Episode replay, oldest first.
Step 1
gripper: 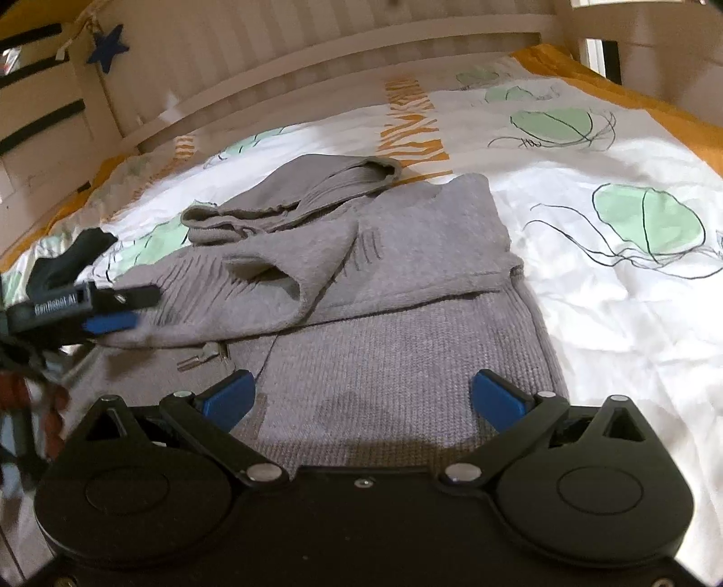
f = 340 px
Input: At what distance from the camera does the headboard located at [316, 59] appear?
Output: 93.0 centimetres from the camera.
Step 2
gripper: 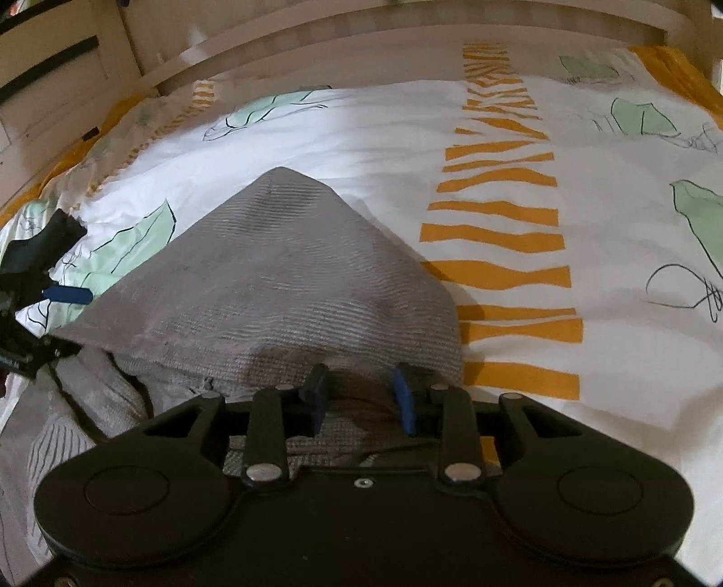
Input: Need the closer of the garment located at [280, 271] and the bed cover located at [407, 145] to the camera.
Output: The garment, I think.
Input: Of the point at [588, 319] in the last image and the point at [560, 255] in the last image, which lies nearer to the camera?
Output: It's the point at [588, 319] in the last image.
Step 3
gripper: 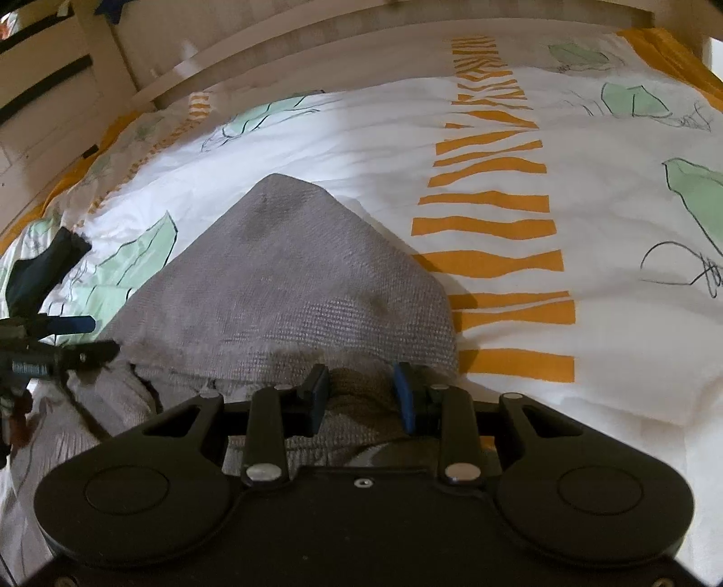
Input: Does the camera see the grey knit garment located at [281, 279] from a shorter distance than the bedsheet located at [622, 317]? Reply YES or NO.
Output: NO
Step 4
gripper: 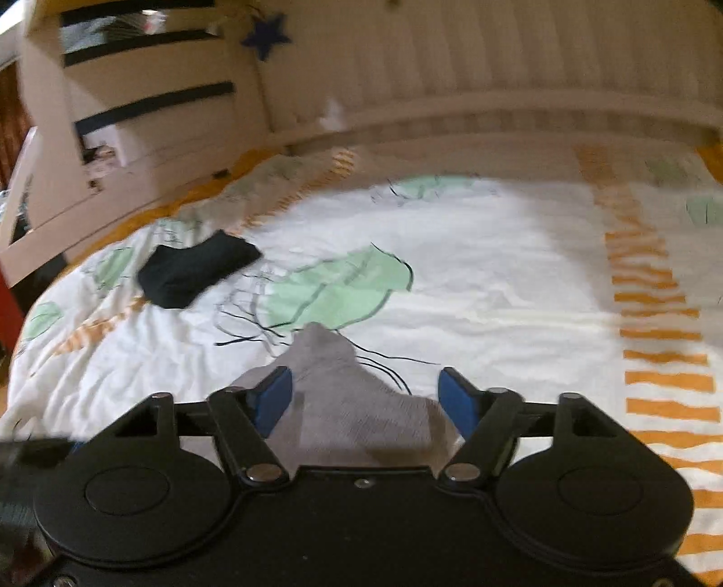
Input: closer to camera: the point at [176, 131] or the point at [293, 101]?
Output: The point at [176, 131] is the nearer one.
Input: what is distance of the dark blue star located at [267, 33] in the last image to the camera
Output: Roughly 107.1 centimetres from the viewpoint.
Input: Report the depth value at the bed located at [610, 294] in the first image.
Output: Around 15.7 centimetres.
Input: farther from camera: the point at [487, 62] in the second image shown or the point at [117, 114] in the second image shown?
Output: The point at [117, 114] in the second image shown is further.
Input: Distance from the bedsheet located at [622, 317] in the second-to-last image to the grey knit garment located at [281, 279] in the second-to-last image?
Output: Just about 18.3 centimetres.
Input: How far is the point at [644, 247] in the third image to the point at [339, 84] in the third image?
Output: Estimated: 60.5 centimetres.
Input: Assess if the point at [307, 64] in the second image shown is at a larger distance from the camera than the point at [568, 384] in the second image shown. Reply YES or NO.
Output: YES
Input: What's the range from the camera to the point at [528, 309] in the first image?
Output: That's 16.0 centimetres.
